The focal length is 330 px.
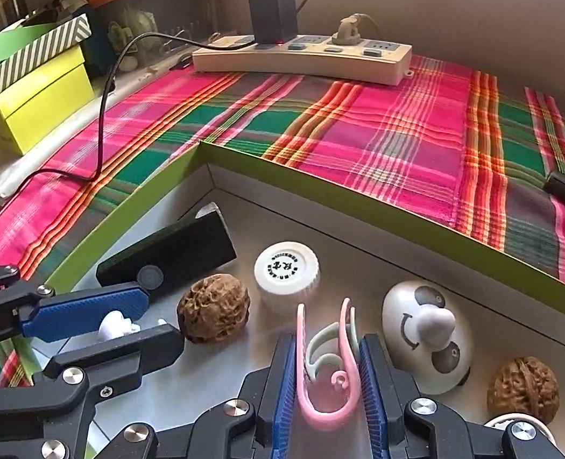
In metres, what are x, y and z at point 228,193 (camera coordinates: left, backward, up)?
(0.032, -0.196, 0.022)

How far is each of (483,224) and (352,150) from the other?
0.319 ft

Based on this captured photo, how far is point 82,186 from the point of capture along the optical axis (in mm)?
242

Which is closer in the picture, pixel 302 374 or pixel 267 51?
pixel 302 374

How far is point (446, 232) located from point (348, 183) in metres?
0.083

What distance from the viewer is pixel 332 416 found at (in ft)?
0.303

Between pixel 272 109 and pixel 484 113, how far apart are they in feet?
0.616

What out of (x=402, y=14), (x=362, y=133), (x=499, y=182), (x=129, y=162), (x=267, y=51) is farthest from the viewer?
(x=402, y=14)

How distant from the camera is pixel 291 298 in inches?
4.96

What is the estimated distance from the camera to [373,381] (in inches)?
3.34

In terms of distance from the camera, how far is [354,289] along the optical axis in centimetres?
14.1

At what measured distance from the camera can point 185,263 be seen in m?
0.146

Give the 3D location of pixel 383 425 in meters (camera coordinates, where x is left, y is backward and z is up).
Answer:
(-0.023, -0.066, -0.046)

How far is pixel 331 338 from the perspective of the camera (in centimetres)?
11.7

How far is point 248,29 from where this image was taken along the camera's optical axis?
0.503m

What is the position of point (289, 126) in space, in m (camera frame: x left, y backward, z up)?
(-0.004, -0.244, 0.078)

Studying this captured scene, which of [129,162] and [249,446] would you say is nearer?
[249,446]

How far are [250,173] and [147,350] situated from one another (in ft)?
0.329

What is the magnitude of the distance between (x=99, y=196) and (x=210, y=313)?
168 mm

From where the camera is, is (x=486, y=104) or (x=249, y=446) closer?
(x=249, y=446)

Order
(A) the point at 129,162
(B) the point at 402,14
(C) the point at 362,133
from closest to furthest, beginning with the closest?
(C) the point at 362,133 < (A) the point at 129,162 < (B) the point at 402,14

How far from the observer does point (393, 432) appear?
6.4 centimetres

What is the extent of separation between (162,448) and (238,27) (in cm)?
61.1
